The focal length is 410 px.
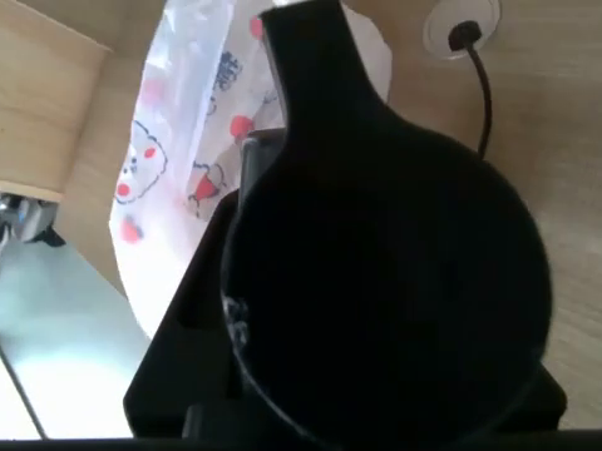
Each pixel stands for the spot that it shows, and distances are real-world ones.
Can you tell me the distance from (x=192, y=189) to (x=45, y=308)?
2.27m

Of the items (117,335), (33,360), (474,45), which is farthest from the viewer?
(33,360)

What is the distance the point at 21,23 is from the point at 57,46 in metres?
0.05

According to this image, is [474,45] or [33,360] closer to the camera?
[474,45]

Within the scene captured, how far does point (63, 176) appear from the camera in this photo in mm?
699

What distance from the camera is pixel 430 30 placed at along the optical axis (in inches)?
13.66

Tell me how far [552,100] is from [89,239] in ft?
1.95

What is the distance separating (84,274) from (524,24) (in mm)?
2176

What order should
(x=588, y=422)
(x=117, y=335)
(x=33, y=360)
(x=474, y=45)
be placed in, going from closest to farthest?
(x=588, y=422), (x=474, y=45), (x=117, y=335), (x=33, y=360)

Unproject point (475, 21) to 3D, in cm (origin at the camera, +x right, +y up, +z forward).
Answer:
(13.7, 16.0, 32.5)

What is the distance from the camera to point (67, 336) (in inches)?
79.24

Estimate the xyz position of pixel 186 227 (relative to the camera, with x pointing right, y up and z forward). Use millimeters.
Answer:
(-120, -2, 419)

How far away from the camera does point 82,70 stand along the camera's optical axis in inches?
25.56

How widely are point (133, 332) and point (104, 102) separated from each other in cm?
130.2

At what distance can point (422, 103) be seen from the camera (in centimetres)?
34.0

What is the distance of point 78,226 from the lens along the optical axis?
0.63m

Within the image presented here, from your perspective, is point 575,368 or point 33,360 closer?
point 575,368

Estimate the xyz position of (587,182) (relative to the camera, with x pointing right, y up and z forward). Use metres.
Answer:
(0.180, 0.027, 0.266)

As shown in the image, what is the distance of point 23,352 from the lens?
225.3cm

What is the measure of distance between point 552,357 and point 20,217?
231.3cm

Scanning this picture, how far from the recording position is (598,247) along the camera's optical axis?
0.26 meters

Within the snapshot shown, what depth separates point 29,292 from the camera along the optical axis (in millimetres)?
2350
